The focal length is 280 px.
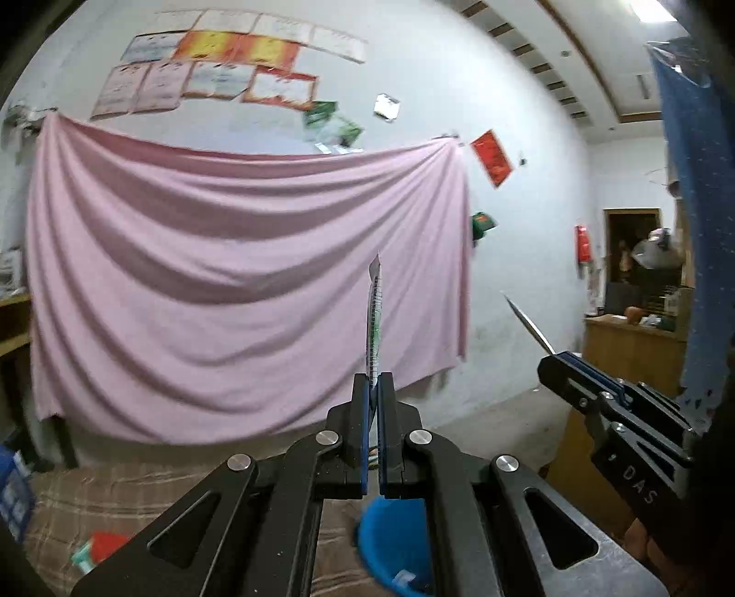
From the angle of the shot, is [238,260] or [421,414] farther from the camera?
[421,414]

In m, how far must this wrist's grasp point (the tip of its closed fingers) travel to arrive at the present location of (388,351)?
0.989

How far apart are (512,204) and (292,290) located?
1.498 metres

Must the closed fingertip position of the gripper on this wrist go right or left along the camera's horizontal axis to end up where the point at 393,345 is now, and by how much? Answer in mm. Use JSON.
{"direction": "right", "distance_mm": 97}

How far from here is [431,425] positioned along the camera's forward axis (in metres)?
1.398

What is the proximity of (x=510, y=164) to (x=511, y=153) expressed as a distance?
114mm

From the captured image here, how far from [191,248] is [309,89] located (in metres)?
0.798

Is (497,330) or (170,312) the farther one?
(497,330)

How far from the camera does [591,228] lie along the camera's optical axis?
2590 mm

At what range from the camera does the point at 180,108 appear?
2.143 ft

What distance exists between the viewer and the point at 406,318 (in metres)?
1.143

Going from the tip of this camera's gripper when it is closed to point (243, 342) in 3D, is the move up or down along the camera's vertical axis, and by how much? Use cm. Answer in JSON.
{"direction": "down", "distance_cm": 7.1}

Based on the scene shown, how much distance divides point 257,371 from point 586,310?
10.939 ft

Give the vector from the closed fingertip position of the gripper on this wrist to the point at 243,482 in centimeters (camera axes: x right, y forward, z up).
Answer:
(-3.1, -7.5, -0.8)

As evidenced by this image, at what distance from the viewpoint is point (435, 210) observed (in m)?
1.185

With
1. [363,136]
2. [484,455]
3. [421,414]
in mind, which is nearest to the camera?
[363,136]

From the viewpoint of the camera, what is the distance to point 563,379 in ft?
0.399

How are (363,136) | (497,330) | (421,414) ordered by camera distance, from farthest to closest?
1. (497,330)
2. (421,414)
3. (363,136)

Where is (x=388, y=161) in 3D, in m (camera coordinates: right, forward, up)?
(0.083, 1.073, 0.622)

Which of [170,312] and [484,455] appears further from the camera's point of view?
[484,455]

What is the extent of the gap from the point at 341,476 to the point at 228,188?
928mm

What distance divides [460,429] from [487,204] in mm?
1279

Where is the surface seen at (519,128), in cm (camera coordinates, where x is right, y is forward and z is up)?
(118.0, 164.4, 141.8)

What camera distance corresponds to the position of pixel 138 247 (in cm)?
62.8

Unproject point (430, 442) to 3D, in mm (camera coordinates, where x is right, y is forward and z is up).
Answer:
(17, 73, -38)

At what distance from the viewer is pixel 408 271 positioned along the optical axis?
1.138 meters

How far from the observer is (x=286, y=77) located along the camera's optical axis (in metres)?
0.830
